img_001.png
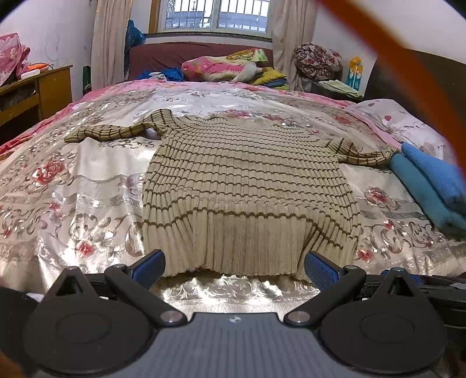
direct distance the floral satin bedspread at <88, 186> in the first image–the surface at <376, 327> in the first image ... 37.0 centimeters
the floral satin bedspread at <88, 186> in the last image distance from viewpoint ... 28.8 centimeters
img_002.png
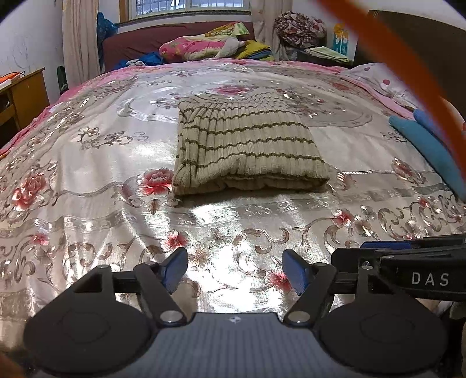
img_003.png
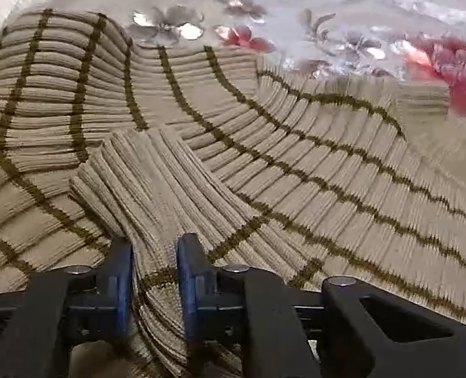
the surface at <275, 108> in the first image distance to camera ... 79.4 centimeters
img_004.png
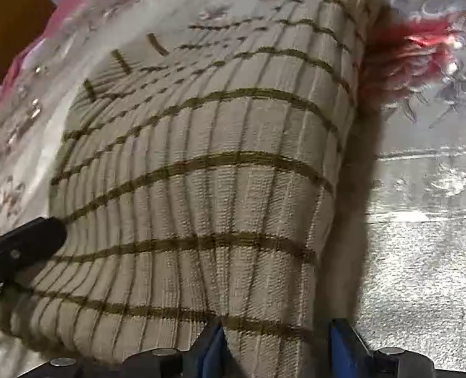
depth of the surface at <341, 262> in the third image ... 17.4 centimeters
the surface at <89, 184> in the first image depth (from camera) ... 28.9 centimeters
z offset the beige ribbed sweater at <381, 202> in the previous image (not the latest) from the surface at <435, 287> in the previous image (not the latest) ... 3.0 centimeters
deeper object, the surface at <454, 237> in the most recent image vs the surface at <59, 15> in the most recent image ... the surface at <59, 15> in the most recent image
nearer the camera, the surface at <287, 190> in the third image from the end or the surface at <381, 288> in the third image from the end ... the surface at <381, 288> in the third image from the end
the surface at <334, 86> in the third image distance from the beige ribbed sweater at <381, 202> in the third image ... 7.8 centimeters
